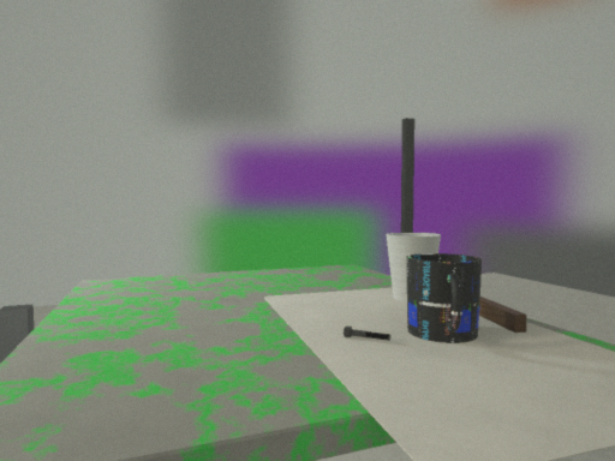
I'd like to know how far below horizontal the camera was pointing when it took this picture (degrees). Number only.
4
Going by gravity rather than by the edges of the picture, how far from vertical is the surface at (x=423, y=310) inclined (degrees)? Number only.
2
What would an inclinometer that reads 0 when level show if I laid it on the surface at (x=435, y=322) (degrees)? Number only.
88
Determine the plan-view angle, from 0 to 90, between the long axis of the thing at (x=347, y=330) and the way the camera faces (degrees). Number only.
65
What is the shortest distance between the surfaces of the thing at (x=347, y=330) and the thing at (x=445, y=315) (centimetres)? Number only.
3.7
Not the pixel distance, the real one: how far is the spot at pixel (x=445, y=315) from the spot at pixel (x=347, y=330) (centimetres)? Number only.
11.3
